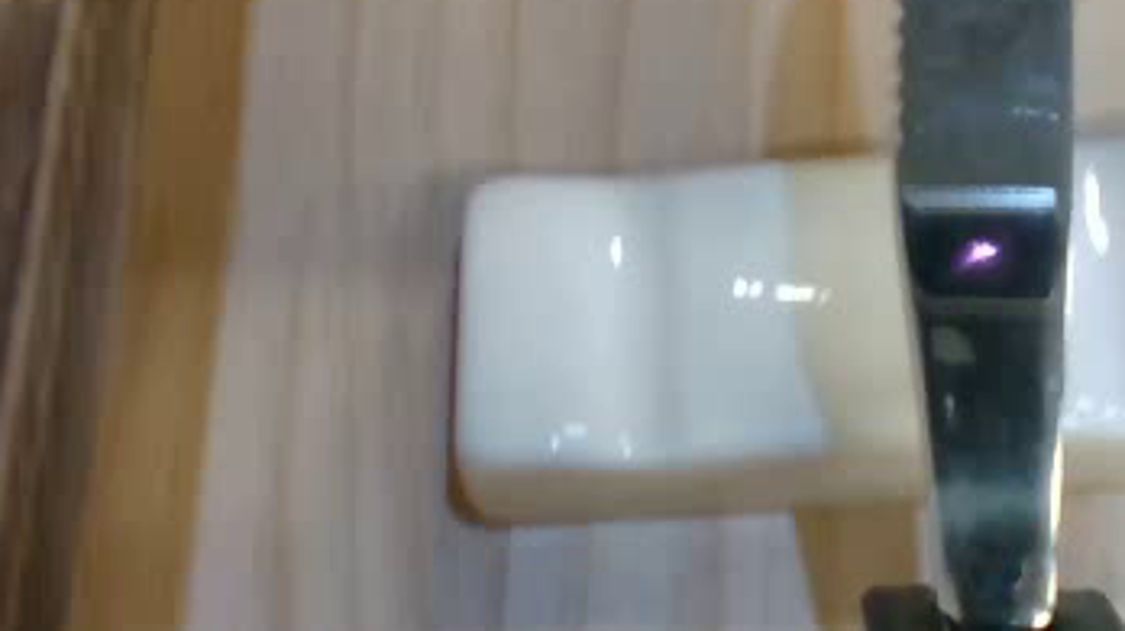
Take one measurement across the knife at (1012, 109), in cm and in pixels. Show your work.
Real size: about 1.3 cm
Edges: (905, 106), (1073, 111)
Size in pixels = sqrt((1073 - 905)^2 + (111 - 106)^2) = 168 px
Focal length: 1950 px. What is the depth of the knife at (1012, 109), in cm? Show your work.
Depth = focal length * real size / size in pixels = 1950 * 1.3 / 168 = 15.1 cm
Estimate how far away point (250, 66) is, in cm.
28.0
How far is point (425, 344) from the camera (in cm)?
26.5
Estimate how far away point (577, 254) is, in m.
0.248
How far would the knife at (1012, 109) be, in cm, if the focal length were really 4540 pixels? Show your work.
Depth = focal length * real size / size in pixels = 4540 * 1.3 / 168 = 35.1 cm
